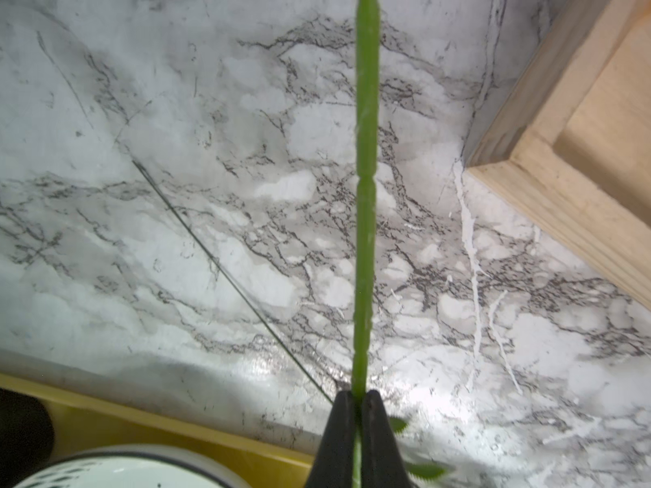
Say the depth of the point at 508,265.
17.5 cm.
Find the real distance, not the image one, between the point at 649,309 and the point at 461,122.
18.1 cm.
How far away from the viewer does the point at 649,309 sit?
16.7 cm.
